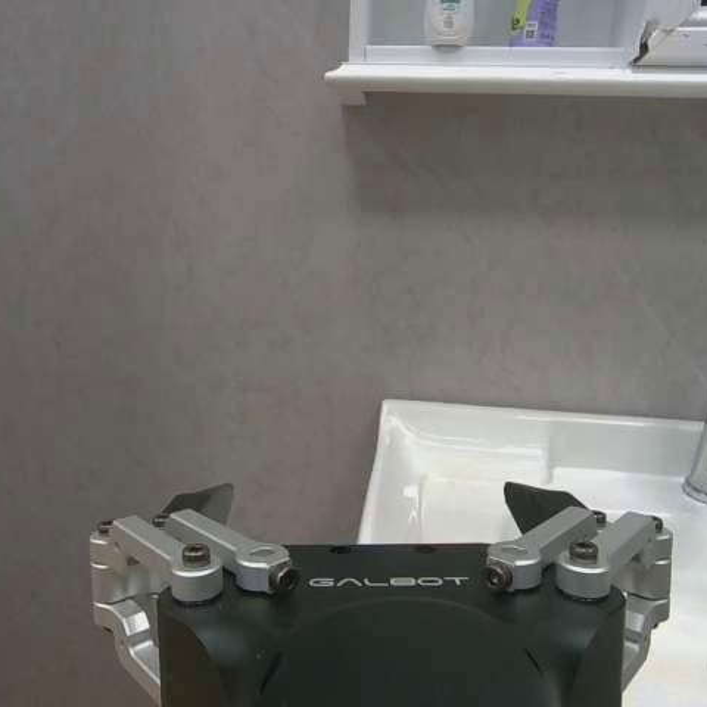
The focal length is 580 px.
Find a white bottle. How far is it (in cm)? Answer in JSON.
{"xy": [452, 21], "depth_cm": 56.3}
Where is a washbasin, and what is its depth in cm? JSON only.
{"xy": [447, 457], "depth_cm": 70.6}
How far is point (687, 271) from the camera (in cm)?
67.9
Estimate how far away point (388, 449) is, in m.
0.68
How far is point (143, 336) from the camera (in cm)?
78.9
